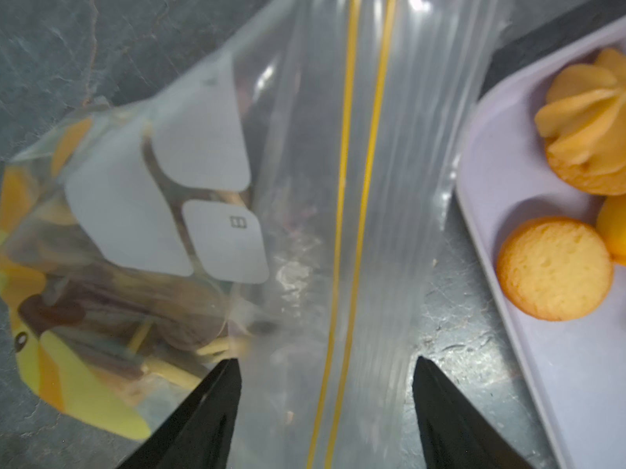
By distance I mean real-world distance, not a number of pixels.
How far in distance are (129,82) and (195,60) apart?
4.1cm

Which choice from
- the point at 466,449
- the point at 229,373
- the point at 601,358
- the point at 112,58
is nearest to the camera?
the point at 466,449

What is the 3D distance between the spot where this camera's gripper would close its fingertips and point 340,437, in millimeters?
84

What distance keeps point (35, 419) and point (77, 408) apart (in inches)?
6.83

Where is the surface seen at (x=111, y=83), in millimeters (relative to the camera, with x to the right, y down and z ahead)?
(-111, -78, 148)

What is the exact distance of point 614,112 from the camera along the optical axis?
0.087 m

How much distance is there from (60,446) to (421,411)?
26.8 centimetres

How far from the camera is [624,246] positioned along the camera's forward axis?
0.096m

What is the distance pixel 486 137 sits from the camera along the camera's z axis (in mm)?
111

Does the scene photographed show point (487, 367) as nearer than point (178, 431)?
No

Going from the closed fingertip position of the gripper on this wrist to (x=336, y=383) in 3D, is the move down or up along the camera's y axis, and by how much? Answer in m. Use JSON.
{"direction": "down", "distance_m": 0.029}

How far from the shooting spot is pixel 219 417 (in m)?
0.085

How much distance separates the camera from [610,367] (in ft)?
0.379

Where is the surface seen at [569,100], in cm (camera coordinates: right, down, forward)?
(9.7, -4.7, 9.3)

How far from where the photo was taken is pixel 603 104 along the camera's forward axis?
0.289ft

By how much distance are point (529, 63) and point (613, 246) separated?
3.05 inches

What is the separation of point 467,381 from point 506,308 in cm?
4.2

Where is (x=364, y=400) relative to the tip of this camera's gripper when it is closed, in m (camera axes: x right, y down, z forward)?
(0.025, 0.038, 0.049)

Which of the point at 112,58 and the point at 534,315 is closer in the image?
the point at 534,315

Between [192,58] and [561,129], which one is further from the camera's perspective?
[192,58]

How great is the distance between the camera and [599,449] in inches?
4.82

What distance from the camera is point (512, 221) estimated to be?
114 mm

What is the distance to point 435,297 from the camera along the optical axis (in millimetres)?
129

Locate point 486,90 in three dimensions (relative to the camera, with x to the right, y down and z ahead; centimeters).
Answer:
(7.6, -5.9, 11.0)

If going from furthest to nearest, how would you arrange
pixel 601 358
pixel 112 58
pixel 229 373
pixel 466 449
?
pixel 112 58 > pixel 601 358 > pixel 229 373 > pixel 466 449

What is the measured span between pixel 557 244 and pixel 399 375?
92 millimetres

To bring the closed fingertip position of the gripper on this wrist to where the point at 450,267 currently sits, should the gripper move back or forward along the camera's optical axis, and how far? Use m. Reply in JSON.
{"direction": "forward", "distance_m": 0.029}
